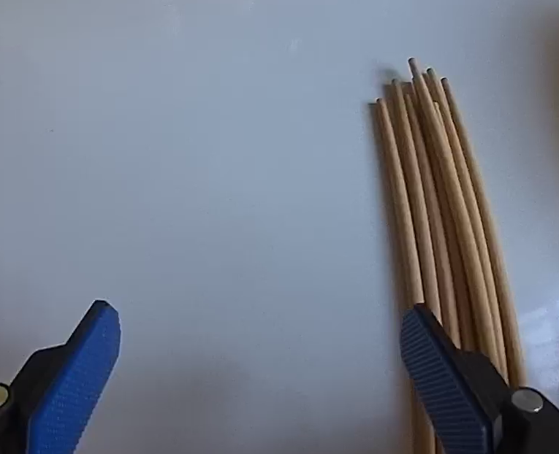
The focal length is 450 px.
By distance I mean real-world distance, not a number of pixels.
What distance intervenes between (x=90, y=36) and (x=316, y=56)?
138 millimetres

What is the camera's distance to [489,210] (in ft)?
0.648

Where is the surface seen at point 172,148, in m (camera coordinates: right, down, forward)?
(-0.051, -0.038, 0.209)

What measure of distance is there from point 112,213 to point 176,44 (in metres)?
0.110

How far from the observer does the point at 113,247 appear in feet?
0.619

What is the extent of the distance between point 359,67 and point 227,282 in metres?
0.139

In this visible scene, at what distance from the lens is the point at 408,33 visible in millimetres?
250

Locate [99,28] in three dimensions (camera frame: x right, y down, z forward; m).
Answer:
(-0.112, -0.122, 0.242)

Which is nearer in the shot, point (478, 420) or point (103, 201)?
point (478, 420)

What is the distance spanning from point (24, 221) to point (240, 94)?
0.417 feet

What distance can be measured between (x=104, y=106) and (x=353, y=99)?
0.132 meters

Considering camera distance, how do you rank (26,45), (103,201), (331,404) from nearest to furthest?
(331,404) → (103,201) → (26,45)

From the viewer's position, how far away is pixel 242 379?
17.0cm

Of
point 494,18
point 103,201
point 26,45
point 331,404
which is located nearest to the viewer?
point 331,404

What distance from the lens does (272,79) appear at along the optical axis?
229 mm

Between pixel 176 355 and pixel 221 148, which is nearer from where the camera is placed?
pixel 176 355

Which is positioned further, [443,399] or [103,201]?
[103,201]

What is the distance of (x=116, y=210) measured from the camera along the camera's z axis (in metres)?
0.195

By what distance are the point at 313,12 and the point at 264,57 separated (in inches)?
2.00

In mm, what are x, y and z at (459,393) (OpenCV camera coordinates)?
(38, 35, 84)

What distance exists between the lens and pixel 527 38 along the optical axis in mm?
258

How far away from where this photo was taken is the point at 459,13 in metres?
0.262

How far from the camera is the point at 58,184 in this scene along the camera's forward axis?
19.9 cm
